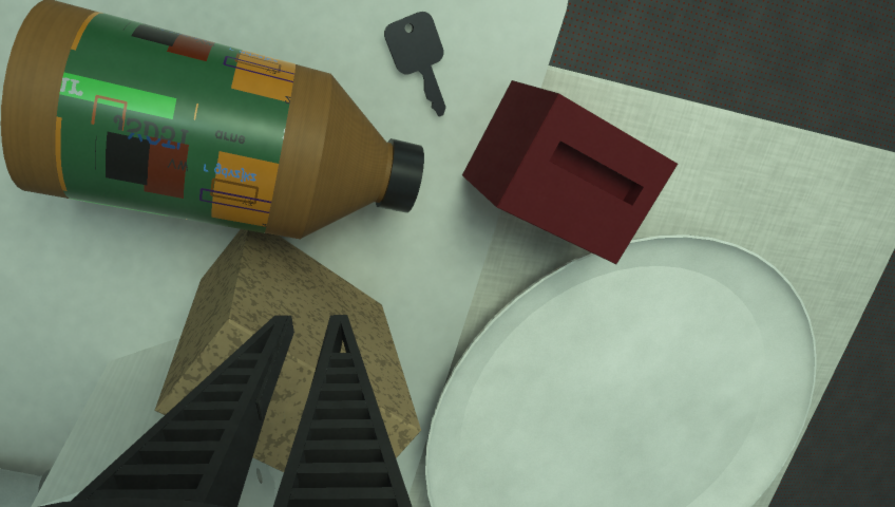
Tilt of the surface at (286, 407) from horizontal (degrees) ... 0
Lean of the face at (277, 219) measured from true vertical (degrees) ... 53
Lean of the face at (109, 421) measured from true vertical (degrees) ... 0
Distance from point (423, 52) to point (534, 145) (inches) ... 3
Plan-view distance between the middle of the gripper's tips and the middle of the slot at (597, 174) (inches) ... 5
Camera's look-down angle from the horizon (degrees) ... 65
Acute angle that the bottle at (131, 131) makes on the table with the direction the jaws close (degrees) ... 16
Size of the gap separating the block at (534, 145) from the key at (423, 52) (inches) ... 1
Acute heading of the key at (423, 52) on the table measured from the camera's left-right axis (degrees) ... 70
